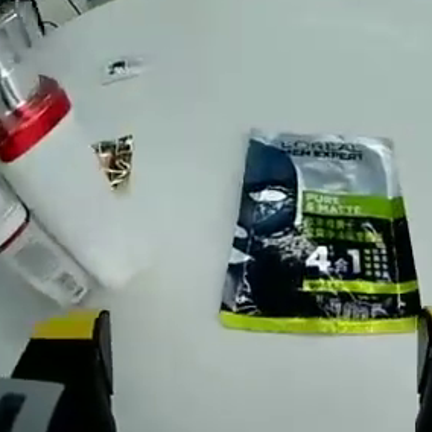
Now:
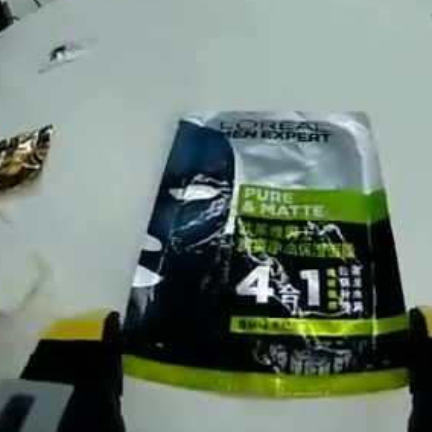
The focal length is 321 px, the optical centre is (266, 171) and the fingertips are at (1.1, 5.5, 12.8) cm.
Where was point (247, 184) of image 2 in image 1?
[307, 191]
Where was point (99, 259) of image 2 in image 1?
[195, 244]
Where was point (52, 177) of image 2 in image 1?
[138, 180]
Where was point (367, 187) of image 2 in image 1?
[390, 194]
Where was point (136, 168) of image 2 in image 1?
[215, 175]
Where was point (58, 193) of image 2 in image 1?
[149, 194]
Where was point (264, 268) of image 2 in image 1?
[323, 248]
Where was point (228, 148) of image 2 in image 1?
[290, 163]
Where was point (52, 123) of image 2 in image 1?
[131, 134]
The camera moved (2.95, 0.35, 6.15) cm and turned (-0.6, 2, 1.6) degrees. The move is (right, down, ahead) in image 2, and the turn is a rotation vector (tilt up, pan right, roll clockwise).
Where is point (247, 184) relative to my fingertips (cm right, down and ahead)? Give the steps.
In image 1: (307, 191)
Lens distortion: small
With the camera's turn undone = (307, 191) rotated by (0.6, -2, -1.6) degrees = (296, 187)
Disparity in x = 296 - 247 = 49 px
Pixels from centre = 296 - 266 = 30 px
Depth = (focal length * move right - pixels from centre * move ahead) / disparity = (321 * 2.95 - 30 * 6.15) / 49 = (946.95 - 184.5) / 49 = 762.45 / 49 = 15.6 cm
Right of the camera = (x - centre x) * depth / focal length = (247 - 266) * 15.6 / 321 = -0.9 cm
Down from the camera = (y - centre y) * depth / focal length = (184 - 171) * 15.6 / 321 = 0.6 cm
From the fingertips = (right, down, depth) - fingertips = (-0.9, 0.6, 15.6) - (1.1, 5.5, 12.8) = (-2.0, -4.9, 2.8) cm
Between the fingers? no
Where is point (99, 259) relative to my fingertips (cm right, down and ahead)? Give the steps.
In image 1: (195, 244)
Lens distortion: too large to triangulate
Estimated depth ~ 13.4 cm
Right of the camera ~ -7.9 cm
Down from the camera ~ 4.2 cm
From the fingertips = (right, down, depth) - fingertips = (-7.9, 4.2, 13.4) - (1.1, 5.5, 12.8) = (-9.0, -1.3, 0.6) cm
Between the fingers? no
